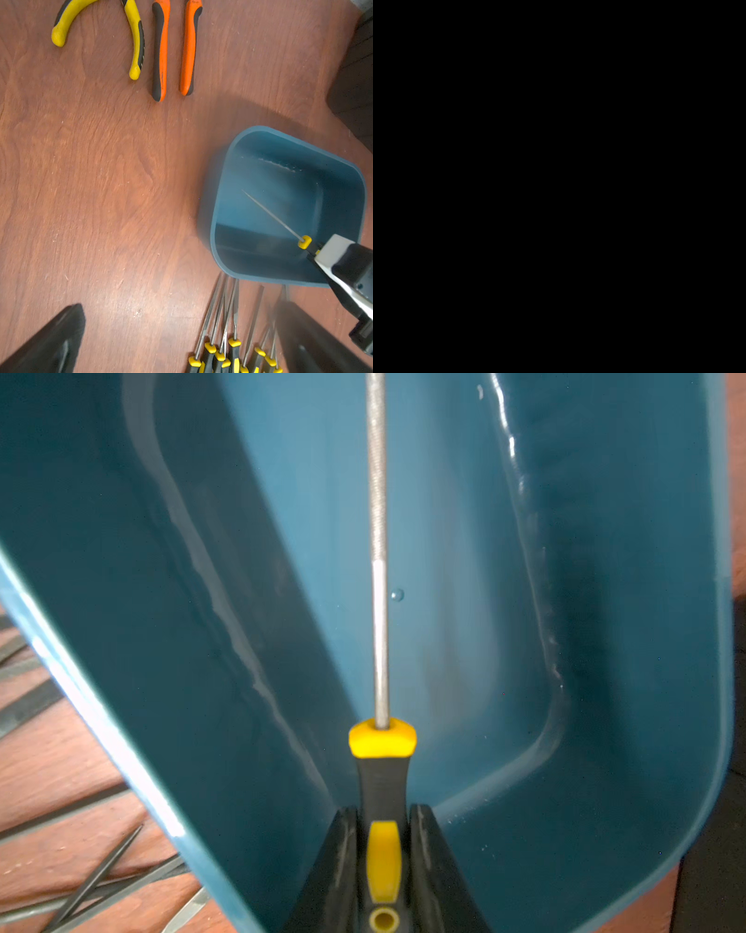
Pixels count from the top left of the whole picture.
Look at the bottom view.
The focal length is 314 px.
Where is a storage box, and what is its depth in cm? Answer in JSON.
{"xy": [606, 616], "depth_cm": 12.2}
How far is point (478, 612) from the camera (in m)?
0.14
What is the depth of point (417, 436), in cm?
11.9
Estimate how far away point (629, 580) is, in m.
0.11
